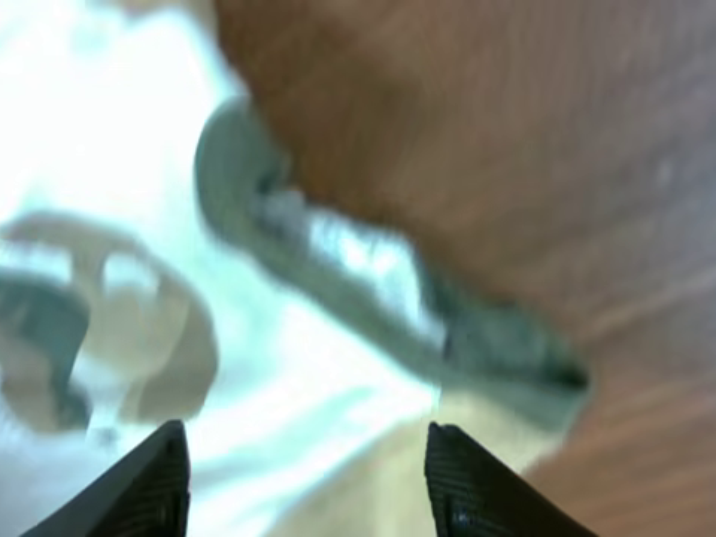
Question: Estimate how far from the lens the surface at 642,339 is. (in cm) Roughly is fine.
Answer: Approx. 13 cm.

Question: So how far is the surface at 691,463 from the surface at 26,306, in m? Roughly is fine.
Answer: Approx. 0.21 m.

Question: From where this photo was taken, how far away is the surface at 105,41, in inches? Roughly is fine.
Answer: Approx. 5 in.

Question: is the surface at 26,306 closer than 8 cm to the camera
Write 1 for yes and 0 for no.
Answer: 0

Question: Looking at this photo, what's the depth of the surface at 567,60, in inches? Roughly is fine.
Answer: Approx. 4 in.

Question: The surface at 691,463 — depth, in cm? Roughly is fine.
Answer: Approx. 14 cm.

